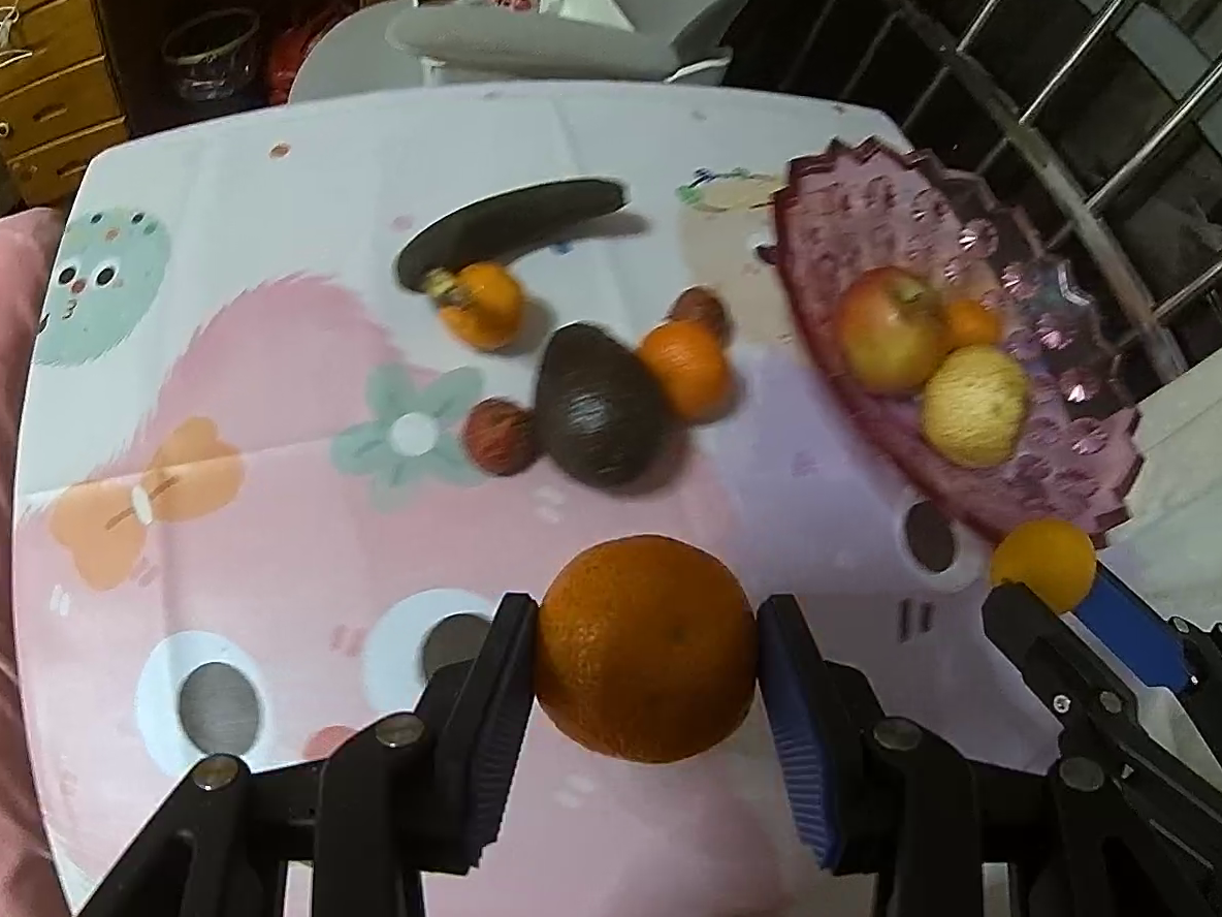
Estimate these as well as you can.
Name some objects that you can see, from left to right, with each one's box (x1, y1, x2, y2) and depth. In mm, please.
1. dark green cucumber: [394, 178, 626, 292]; 301 mm
2. brown lychee: [461, 398, 539, 476]; 261 mm
3. dark green avocado: [534, 323, 671, 488]; 249 mm
4. brown lychee: [669, 286, 732, 345]; 314 mm
5. pink glass fruit bowl: [775, 139, 1140, 543]; 354 mm
6. red yellow apple: [836, 266, 950, 394]; 301 mm
7. pale yellow fruit: [921, 346, 1028, 469]; 297 mm

